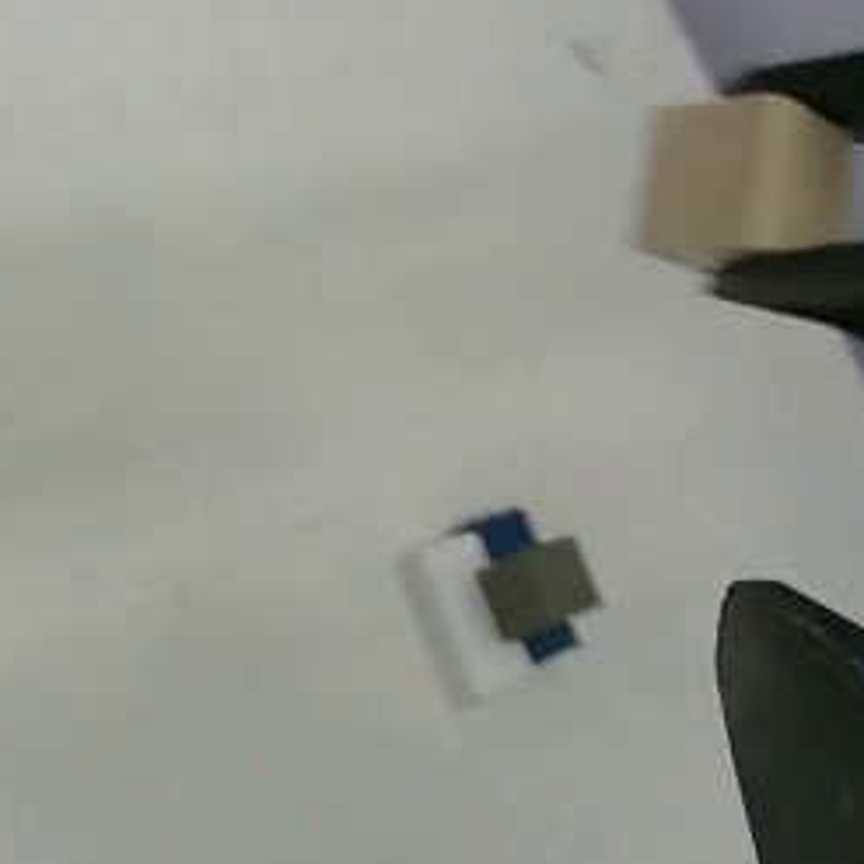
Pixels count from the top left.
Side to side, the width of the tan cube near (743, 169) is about 4 centimeters.
